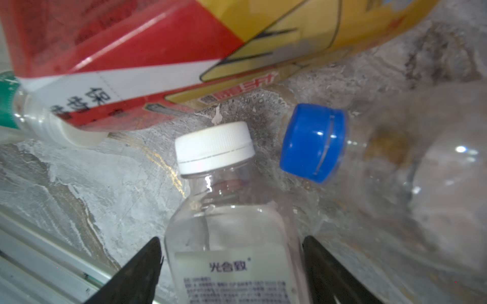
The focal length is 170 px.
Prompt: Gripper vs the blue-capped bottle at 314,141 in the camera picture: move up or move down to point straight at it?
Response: up

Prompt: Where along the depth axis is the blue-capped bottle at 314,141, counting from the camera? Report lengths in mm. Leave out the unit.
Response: 61

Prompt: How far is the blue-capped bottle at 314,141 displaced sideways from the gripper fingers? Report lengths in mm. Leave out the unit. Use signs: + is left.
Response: -31

